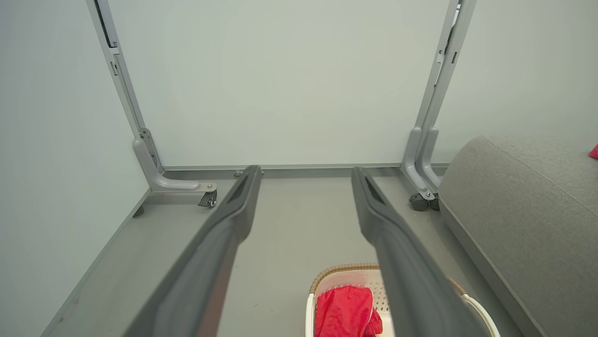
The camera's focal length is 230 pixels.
Less than 100 centimetres between the lens and the spot at (286, 233)? Return JSON. Answer: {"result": true}
Less than 100 centimetres between the lens and the spot at (325, 98)? Return JSON. Answer: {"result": true}
Less than 3 centimetres between the lens and the spot at (210, 248)? Return JSON. Answer: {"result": false}
Less than 140 centimetres between the lens and the spot at (388, 35)? Return JSON. Answer: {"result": true}
Less than 35 centimetres between the lens and the spot at (492, 18)? Return JSON. Answer: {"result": false}
Less than 30 centimetres between the lens and the spot at (352, 298)? Return JSON. Answer: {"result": false}
